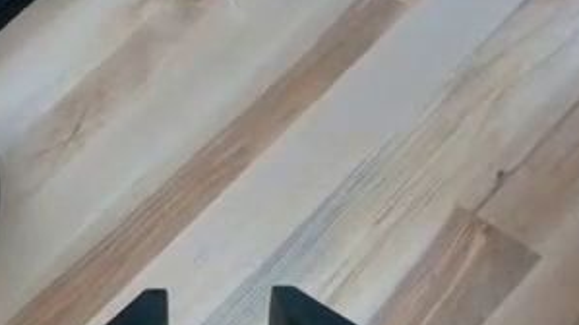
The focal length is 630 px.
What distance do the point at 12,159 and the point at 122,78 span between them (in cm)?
8.4

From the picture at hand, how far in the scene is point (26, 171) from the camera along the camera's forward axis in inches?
13.92

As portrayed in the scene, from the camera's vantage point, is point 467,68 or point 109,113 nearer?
point 467,68

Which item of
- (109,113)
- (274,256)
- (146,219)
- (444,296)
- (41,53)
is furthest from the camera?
(41,53)

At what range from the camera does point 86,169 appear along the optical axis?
1.135ft

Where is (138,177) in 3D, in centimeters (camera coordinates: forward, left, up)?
(33.8, 8.3, -0.8)

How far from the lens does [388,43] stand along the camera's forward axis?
357 mm

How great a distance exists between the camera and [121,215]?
0.326 meters

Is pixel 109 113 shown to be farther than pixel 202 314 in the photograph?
Yes

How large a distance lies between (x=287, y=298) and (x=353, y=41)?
0.910 ft

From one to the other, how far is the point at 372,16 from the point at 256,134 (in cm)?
9.5

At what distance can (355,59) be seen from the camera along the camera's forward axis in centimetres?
35.6

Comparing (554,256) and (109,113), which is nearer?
(554,256)

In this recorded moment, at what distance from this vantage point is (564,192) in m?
0.296

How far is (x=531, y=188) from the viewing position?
0.983ft

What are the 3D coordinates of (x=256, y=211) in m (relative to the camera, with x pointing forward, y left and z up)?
(0.315, 0.017, -0.025)

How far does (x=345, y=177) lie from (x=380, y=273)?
53 millimetres

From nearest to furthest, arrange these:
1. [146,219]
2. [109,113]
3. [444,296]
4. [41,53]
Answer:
1. [444,296]
2. [146,219]
3. [109,113]
4. [41,53]

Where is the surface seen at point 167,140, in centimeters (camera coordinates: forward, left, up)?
(34.7, 6.8, 1.3)

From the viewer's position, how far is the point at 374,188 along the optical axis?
1.022ft

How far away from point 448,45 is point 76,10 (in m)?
0.240

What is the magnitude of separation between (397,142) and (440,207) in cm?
4.1

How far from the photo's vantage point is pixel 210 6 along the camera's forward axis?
0.397 metres
